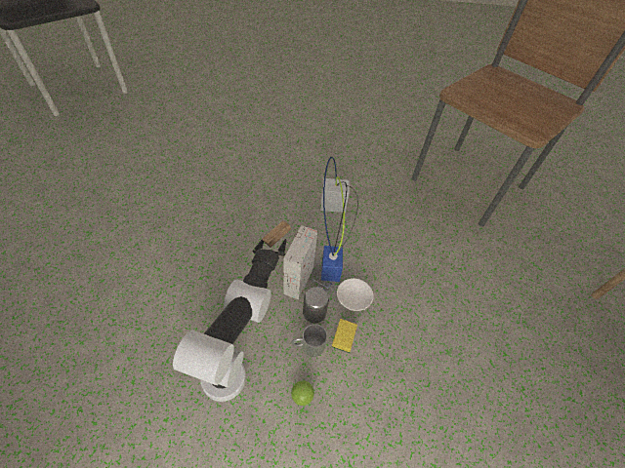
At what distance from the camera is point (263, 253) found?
1.191 m

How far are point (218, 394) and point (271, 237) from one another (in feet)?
1.690

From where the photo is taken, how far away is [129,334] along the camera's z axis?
4.013 feet

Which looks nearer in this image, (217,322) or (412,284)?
(217,322)

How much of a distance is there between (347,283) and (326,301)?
0.180 meters

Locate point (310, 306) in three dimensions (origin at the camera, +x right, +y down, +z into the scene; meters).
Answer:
(-0.008, 0.241, 1.210)

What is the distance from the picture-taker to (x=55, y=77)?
2192mm

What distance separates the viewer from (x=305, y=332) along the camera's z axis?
3.967 ft

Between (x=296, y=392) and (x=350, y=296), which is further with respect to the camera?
(x=350, y=296)

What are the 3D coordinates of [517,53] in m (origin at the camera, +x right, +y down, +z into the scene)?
(0.858, -0.760, 1.531)

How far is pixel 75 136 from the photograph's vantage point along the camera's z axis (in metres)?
1.854

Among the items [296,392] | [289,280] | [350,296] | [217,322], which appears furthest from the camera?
[350,296]

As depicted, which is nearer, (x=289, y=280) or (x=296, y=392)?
(x=296, y=392)

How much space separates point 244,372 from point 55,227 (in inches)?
40.02

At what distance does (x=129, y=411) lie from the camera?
1.077 metres

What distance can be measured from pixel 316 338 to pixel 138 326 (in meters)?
0.611

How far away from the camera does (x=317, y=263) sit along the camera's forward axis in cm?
145.1

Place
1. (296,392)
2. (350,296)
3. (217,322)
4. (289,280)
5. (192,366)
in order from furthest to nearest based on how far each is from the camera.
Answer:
(350,296) → (289,280) → (296,392) → (217,322) → (192,366)

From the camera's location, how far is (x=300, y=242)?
1223mm

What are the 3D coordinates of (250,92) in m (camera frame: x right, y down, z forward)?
(-0.377, -0.864, 2.219)

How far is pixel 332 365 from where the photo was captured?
3.936 feet

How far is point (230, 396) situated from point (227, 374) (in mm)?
155

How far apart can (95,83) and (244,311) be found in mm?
1941
